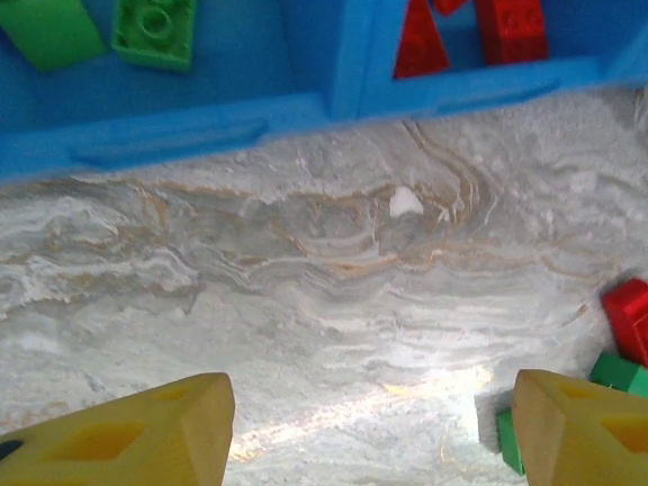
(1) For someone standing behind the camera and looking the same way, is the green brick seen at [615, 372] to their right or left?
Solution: right
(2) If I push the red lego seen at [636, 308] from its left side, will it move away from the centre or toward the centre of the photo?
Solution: away from the centre
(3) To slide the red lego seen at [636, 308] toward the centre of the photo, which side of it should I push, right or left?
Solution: right
